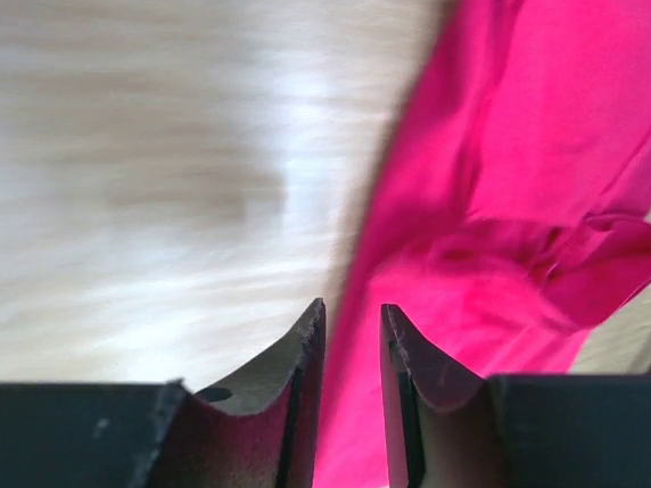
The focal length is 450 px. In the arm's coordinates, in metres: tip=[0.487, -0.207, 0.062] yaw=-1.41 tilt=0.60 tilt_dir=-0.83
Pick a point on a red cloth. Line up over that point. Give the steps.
Red cloth: pixel (565, 98)
Spot straight below the gripper: (302, 249)
Offset right in the picture ≈ 0.122 m
Offset up in the picture ≈ 0.050 m
Picture right, in the arm's axes = (cos(yaw), sin(yaw)) = (cos(-1.41), sin(-1.41)) = (0.160, -0.987)
Picture up, in the arm's axes = (-sin(yaw), cos(yaw)) = (0.987, 0.160)
Move = offset right × picture right + offset up × picture up = 0.122 × (0.160, -0.987) + 0.050 × (0.987, 0.160) = (0.069, -0.112) m
Goal = tip + move = (0.487, -0.207) + (0.069, -0.112) = (0.556, -0.319) m
Distance to move = √(0.069² + (-0.112)²) = 0.132 m
Lined up before moving (within 0.02 m)? 0.132 ≥ 0.02, so no
